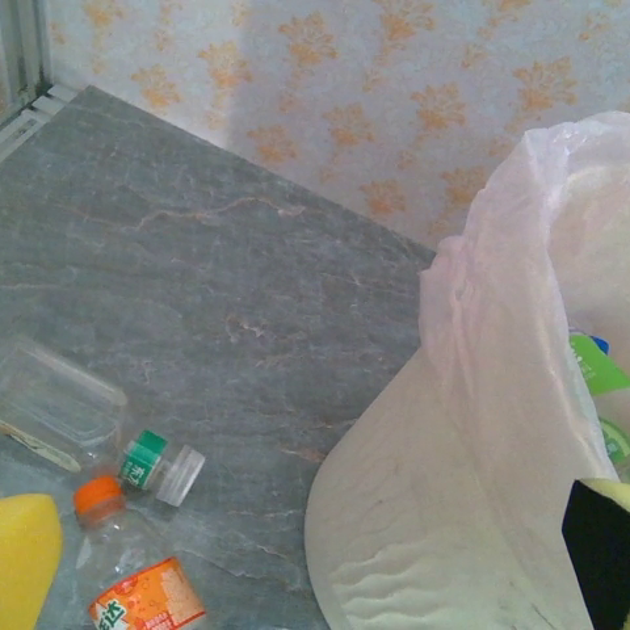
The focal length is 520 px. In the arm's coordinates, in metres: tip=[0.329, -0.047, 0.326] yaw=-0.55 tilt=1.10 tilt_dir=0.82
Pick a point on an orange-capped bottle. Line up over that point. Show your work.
Orange-capped bottle: pixel (135, 587)
Going straight down, the gripper lands at: (150, 618)
Gap right in the picture ≈ -0.010 m
Gap up in the picture ≈ 0.016 m
Picture right, in the arm's axes = (cos(yaw), sin(yaw)) = (cos(-0.55), sin(-0.55)) = (0.853, -0.523)
Picture up, in the arm's axes = (-sin(yaw), cos(yaw)) = (0.523, 0.853)
Move = gap right × picture right + gap up × picture up = -0.010 × (0.853, -0.523) + 0.016 × (0.523, 0.853) = (0.000, 0.019) m
Goal = tip + move = (0.329, -0.047) + (0.000, 0.019) = (0.329, -0.028) m
Distance to move = √(0.000² + 0.019²) = 0.019 m
Lined up to begin with (within 0.02 m)? 0.019 < 0.02, so yes
